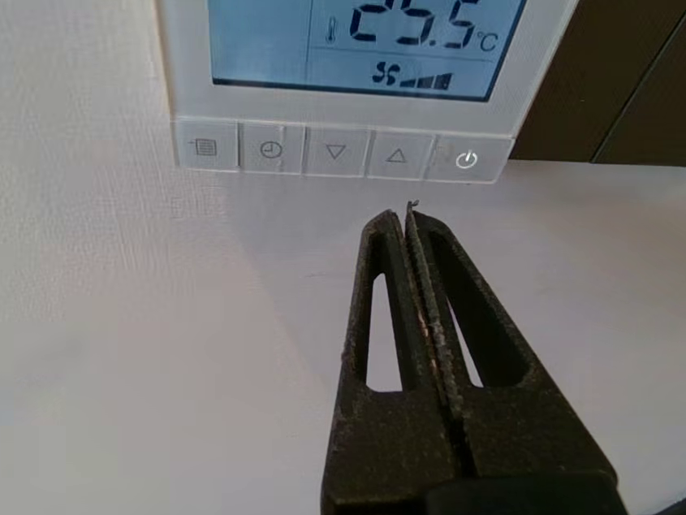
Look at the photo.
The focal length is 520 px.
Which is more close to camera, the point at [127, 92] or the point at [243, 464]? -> Pretty sure it's the point at [127, 92].
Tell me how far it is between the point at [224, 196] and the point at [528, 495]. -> 117 mm
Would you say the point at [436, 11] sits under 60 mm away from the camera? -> No
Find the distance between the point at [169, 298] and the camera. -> About 190 mm from the camera.
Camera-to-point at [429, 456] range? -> Estimated at 74 mm.
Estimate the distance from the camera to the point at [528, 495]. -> Approximately 67 mm.
